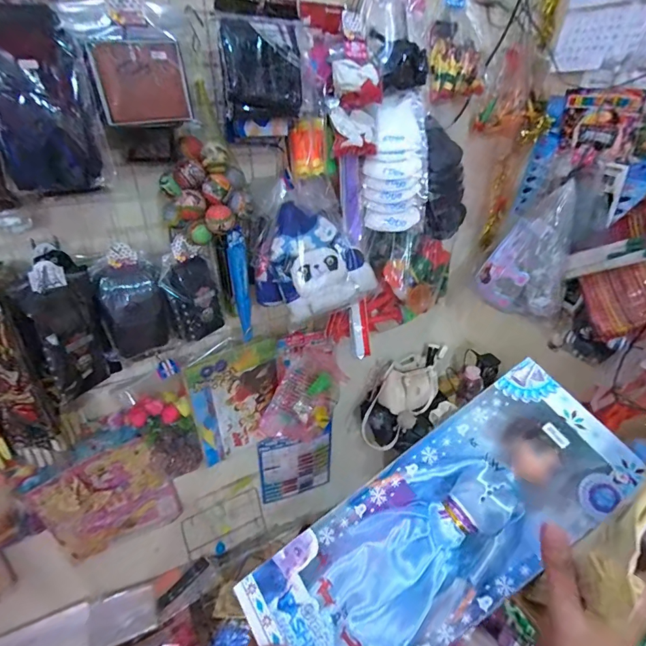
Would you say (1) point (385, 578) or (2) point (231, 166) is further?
(2) point (231, 166)

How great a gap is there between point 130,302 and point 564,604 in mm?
760

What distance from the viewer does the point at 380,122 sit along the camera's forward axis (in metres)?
0.822

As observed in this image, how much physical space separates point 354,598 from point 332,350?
83.8 centimetres

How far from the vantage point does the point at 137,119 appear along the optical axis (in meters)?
0.571

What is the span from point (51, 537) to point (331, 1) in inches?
54.34

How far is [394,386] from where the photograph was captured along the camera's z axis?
1.262 m

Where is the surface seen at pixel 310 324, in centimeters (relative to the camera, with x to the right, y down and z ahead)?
(-3.6, 0.5, 109.8)

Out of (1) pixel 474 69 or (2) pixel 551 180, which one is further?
(2) pixel 551 180

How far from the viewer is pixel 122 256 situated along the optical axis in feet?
2.344

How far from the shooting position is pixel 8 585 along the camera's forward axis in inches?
39.57

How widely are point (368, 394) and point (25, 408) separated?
91.7cm

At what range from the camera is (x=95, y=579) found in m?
1.145

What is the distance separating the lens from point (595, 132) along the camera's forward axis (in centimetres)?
91.0

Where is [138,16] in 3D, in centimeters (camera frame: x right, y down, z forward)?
(-25.4, -42.3, 53.6)

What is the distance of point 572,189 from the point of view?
0.941 metres

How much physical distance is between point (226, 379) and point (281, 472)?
512 millimetres

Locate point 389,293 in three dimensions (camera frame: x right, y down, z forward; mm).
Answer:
(164, -73, 959)

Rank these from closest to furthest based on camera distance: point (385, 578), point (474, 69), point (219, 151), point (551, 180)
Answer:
1. point (385, 578)
2. point (219, 151)
3. point (474, 69)
4. point (551, 180)

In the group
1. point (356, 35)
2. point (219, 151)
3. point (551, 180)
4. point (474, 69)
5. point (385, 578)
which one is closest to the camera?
point (385, 578)

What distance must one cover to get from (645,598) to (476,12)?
3.580 ft

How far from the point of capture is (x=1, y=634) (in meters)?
1.097
